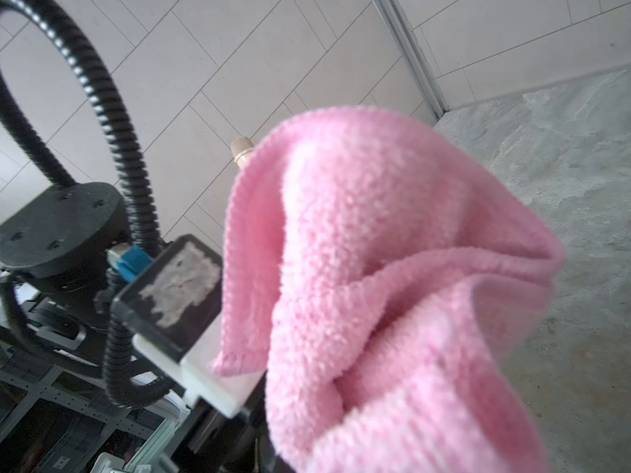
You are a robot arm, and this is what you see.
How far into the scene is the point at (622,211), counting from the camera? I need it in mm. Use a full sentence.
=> The point at (622,211) sits 329 millimeters from the camera.
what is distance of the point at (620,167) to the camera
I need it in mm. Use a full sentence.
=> The depth at the point at (620,167) is 365 millimeters.
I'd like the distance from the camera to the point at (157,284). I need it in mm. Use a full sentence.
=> From the look of it, the point at (157,284) is 82 millimeters from the camera.
